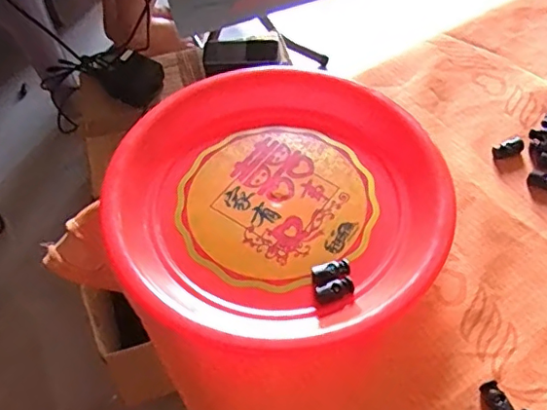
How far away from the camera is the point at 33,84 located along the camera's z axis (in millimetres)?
1260

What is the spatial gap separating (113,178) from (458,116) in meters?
0.31

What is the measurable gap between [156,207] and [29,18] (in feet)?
2.77

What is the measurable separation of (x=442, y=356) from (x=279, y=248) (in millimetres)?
138

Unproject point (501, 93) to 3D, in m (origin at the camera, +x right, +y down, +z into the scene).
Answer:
(0.219, -0.107, 0.537)

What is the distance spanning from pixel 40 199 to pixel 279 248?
0.84 m

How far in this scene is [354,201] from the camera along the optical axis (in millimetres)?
446

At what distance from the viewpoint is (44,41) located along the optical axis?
1.18m

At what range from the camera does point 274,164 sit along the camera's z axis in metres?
0.47

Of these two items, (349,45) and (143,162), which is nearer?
(143,162)

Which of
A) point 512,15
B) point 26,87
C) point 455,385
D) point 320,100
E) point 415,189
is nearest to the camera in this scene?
point 455,385

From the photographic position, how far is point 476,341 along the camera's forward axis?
39.6 cm

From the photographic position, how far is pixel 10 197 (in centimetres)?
112.6

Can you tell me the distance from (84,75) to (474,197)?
890mm

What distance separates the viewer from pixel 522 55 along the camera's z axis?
1.889ft

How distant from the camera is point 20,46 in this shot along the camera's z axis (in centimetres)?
115.6

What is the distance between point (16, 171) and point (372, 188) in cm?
92.3

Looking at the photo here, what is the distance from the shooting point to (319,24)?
1.22 metres

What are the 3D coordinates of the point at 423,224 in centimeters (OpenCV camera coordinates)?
(11.2, 1.4, 41.5)

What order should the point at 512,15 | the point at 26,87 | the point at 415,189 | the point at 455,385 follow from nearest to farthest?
the point at 455,385
the point at 415,189
the point at 512,15
the point at 26,87

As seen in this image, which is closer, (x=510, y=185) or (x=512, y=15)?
(x=510, y=185)

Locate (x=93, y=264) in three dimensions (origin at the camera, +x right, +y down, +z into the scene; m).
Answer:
(-0.156, 0.052, 0.490)

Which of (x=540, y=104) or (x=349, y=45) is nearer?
(x=540, y=104)
